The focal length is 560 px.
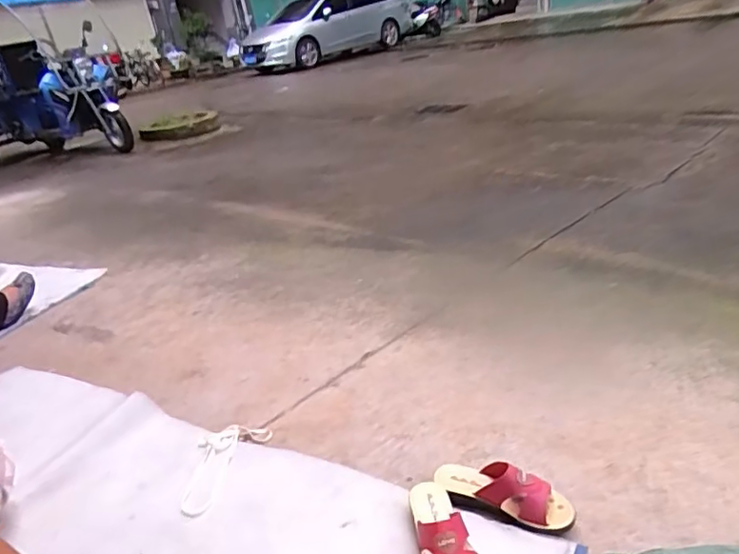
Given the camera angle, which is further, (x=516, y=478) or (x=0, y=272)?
(x=0, y=272)

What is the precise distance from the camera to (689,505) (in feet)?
2.986

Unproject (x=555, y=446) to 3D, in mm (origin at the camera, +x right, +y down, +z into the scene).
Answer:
(351, 321, 1059)

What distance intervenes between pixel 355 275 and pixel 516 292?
56.5cm

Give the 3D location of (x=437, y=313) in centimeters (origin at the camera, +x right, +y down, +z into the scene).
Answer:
(19.2, 10.3, 158.0)

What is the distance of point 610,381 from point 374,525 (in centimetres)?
60.5

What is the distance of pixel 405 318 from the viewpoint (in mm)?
1597

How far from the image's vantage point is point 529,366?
1.281 m

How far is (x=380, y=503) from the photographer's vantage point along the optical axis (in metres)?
0.982

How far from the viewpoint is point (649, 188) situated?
2.525 m

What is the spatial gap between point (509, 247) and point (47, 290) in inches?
65.13

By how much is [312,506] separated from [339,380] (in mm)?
409

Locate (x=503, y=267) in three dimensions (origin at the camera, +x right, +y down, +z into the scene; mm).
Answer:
(453, -34, 1899)

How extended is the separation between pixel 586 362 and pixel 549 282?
497mm

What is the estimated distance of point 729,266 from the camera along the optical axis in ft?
5.410

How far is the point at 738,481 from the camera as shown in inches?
36.97

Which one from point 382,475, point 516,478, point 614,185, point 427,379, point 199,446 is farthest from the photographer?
point 614,185

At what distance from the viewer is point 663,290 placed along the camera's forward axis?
1587 millimetres

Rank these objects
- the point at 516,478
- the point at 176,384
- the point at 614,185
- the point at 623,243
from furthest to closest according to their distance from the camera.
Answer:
the point at 614,185
the point at 623,243
the point at 176,384
the point at 516,478

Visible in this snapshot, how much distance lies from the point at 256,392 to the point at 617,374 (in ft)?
2.733

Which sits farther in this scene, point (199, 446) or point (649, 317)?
point (649, 317)

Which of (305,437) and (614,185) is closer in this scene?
(305,437)

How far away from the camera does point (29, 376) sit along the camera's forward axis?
1543 mm
